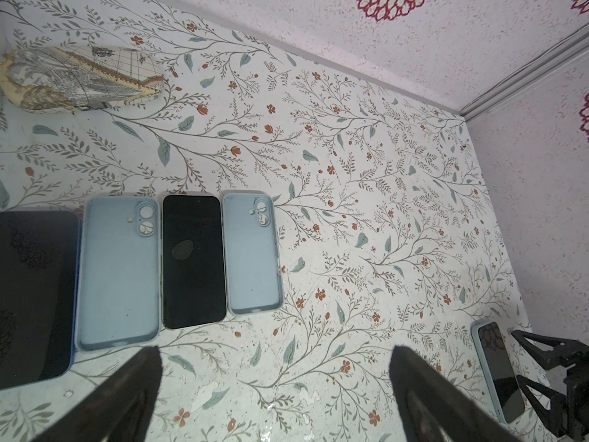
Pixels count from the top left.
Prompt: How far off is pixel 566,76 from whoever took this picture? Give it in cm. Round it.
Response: 62 centimeters

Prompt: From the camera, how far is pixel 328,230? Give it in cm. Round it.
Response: 40 centimeters

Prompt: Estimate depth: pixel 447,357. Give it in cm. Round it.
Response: 45 centimeters

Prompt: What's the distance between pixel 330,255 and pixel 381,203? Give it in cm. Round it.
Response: 16 centimeters

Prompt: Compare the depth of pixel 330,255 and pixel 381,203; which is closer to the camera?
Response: pixel 330,255

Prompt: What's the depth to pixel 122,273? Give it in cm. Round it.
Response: 25 centimeters

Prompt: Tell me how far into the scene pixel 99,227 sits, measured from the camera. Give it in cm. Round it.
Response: 25 centimeters

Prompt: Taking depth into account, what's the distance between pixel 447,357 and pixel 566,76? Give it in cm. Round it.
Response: 66 centimeters

